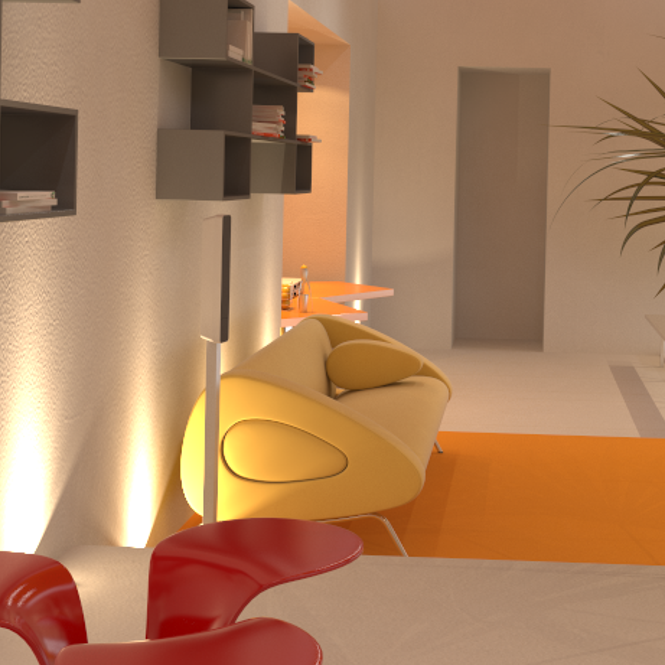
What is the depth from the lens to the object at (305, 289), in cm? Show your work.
Edges: (305, 264), (304, 313)
True size parallel to the image plane ≈ 30.1 cm
Apparent size = sqrt((305 - 304)^2 + (313 - 264)^2) = 49 px
Focal length ≈ 1280 px
Depth = focal length * true size / apparent size = 1280 * 30.1 / 49 = 786.3 cm
